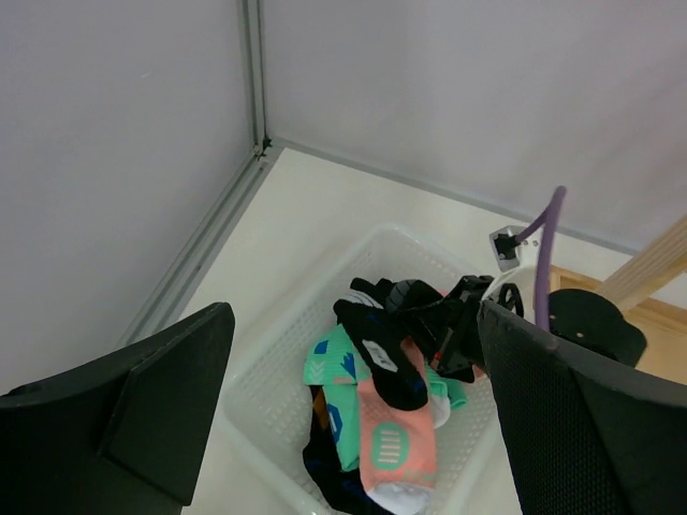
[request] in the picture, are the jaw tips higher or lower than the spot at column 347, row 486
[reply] higher
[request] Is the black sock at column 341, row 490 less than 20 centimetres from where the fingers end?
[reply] nope
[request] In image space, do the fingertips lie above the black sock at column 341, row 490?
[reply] yep
